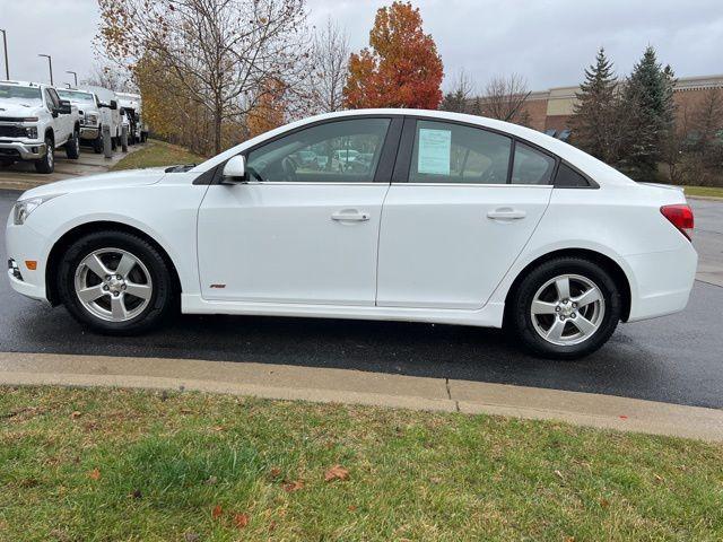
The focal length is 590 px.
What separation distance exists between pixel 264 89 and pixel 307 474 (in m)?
13.7

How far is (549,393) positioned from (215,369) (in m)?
2.10

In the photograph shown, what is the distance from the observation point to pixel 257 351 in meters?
4.17

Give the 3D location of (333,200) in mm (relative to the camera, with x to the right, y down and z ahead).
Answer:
(-187, -476, 3979)

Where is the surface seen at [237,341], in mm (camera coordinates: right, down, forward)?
(-915, 522, 4363)

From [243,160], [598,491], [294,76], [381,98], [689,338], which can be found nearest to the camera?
[598,491]

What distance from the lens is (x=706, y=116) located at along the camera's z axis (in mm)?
40781

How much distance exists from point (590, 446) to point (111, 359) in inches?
114

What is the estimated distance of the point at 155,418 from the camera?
2873 millimetres

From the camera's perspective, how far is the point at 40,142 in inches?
508

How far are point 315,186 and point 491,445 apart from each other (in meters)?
2.09

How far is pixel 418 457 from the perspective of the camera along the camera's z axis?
2633 mm

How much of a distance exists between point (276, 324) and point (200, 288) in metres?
0.87

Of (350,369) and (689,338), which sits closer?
(350,369)

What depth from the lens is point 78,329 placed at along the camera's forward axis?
440 cm

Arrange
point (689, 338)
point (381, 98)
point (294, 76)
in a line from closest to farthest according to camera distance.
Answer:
point (689, 338) → point (294, 76) → point (381, 98)

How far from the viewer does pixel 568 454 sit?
2.75 meters

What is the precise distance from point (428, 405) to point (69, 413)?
6.00 feet

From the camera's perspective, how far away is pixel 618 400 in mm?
3654

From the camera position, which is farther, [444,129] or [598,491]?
[444,129]

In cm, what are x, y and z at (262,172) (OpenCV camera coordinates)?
(-69, -69, 410)

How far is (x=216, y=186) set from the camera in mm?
4047
